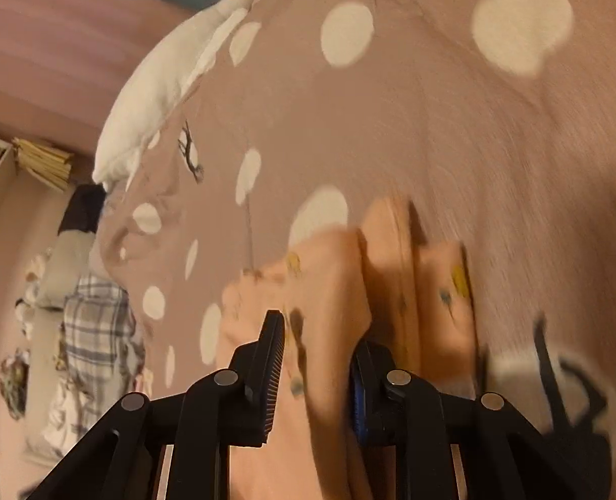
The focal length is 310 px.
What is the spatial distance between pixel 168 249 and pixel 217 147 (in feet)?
0.834

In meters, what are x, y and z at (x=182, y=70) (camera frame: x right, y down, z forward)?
(-0.258, -0.362, 0.522)

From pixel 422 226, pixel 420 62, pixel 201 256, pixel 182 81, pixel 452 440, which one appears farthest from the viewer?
pixel 182 81

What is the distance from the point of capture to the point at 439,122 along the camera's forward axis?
5.04 inches

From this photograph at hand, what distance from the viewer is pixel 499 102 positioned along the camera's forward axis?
0.331 feet

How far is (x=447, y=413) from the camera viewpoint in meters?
0.067

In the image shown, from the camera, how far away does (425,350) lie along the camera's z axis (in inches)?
3.98

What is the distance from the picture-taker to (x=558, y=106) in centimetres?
7.7

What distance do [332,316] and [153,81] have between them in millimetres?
650

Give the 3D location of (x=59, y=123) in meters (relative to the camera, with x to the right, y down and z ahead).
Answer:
(-1.269, -0.628, 1.114)

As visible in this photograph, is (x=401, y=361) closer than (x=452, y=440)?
No

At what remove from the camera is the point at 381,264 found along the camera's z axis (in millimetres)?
123

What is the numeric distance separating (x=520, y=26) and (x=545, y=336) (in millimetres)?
134

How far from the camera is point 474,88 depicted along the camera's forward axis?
11.3 centimetres

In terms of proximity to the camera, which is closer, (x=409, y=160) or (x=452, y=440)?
(x=452, y=440)

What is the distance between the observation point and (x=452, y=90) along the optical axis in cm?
12.4

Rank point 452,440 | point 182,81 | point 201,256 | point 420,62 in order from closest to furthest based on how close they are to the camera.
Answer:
point 452,440 → point 420,62 → point 201,256 → point 182,81

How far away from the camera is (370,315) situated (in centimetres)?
11.0

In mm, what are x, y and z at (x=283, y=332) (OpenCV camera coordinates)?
(-9, 29, 109)

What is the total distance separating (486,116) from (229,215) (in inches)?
11.98

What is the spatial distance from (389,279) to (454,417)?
62mm

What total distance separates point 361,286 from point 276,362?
43mm

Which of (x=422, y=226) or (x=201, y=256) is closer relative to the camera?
(x=422, y=226)
